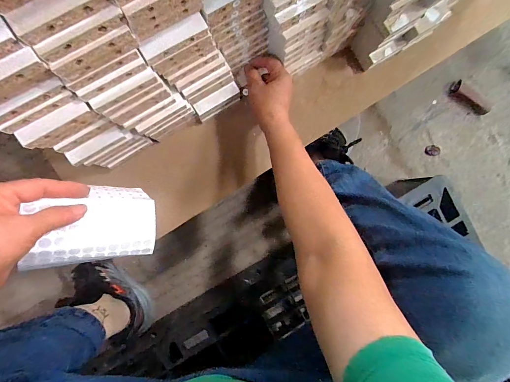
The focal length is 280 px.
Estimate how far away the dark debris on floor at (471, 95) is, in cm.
71.1
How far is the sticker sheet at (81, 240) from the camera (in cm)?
31.1
